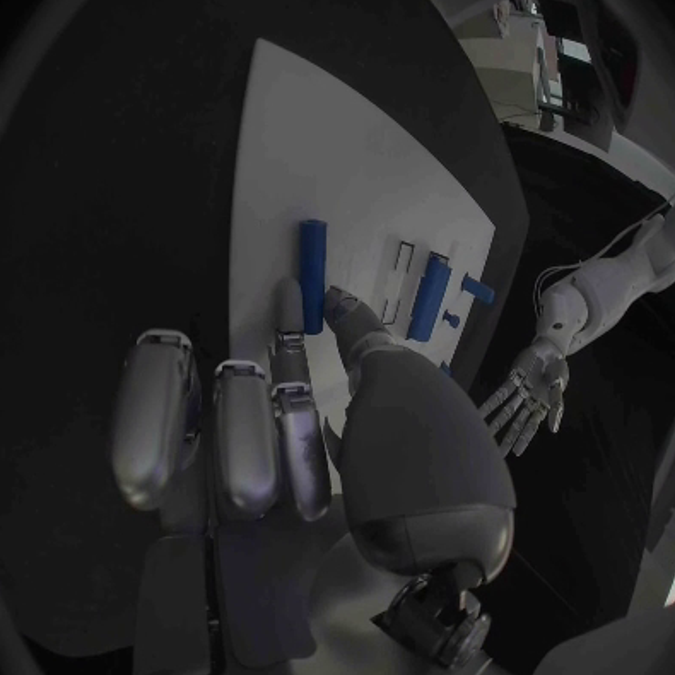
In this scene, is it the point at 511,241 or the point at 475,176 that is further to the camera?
the point at 511,241

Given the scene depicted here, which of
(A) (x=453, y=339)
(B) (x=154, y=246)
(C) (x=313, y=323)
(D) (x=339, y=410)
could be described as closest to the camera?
(B) (x=154, y=246)

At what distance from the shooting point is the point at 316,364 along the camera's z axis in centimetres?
16.5

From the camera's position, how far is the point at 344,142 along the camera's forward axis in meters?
0.12

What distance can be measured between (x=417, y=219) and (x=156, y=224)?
18.8 cm

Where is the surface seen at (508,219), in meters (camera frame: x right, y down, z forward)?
(0.344, -0.198, 0.373)

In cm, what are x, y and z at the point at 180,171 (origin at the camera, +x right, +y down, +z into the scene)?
(-6.8, -6.0, 7.8)

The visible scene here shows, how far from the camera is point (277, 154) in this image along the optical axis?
10.0 centimetres

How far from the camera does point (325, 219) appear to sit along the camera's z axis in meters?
0.13

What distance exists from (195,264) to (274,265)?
41 millimetres

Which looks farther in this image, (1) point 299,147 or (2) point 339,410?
(2) point 339,410

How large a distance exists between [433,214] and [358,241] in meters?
0.10

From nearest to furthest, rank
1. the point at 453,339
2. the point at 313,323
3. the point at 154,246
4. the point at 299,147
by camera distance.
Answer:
the point at 154,246 → the point at 299,147 → the point at 313,323 → the point at 453,339

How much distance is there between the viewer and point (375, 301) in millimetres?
182

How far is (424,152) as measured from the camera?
164 mm

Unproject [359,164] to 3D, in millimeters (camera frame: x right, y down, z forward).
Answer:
(14, -88, 132)

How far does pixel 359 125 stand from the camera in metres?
0.12

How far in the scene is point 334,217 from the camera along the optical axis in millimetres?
134

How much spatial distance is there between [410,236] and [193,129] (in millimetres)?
168

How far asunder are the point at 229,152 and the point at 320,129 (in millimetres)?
50

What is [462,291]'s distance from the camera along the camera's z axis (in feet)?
0.97

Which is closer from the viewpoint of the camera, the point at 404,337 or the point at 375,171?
the point at 375,171

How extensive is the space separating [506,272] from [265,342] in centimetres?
62.0
